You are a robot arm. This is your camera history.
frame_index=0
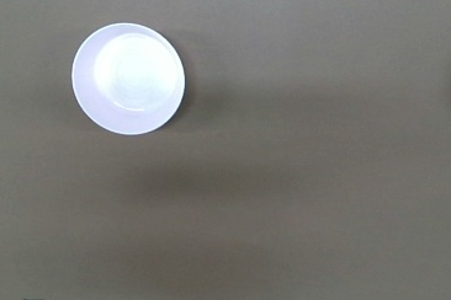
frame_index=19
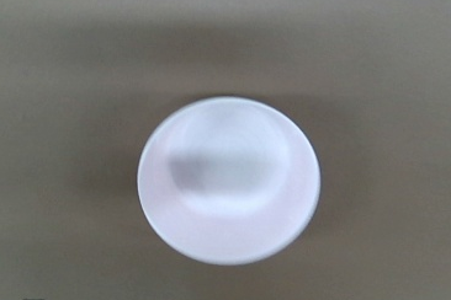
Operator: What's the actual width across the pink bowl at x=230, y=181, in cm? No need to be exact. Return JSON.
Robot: {"result_cm": 13}
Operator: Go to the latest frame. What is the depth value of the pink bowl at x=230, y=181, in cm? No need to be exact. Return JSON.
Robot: {"result_cm": 36}
